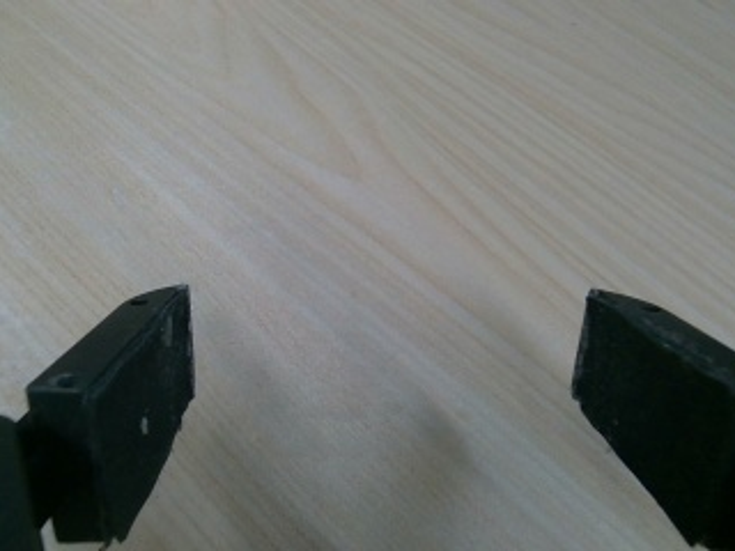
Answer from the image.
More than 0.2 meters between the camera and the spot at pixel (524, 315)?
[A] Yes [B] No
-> B
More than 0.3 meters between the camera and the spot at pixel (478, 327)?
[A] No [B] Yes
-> A
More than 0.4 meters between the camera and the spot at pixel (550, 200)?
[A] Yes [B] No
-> B
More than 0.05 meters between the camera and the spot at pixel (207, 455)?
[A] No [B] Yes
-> B
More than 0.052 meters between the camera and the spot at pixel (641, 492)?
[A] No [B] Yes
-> B
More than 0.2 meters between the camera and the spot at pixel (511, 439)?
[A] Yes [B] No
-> B
